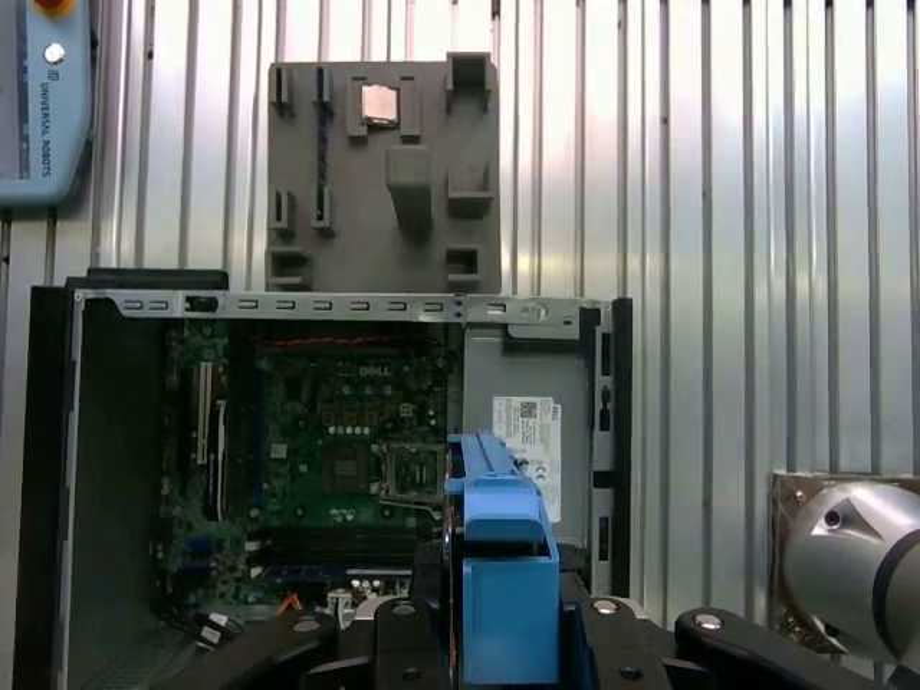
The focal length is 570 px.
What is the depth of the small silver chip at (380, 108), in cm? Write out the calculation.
True size ≈ 3.5 cm
Edge pixels: (380, 85), (380, 124)
Size in the image = 124 − 85 = 39 px
Depth = focal length × true size ÷ size in the image = 570 × 3.5 ÷ 39 = 51.2 cm
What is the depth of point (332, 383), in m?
0.491
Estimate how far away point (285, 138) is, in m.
0.511
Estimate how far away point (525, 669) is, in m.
0.123
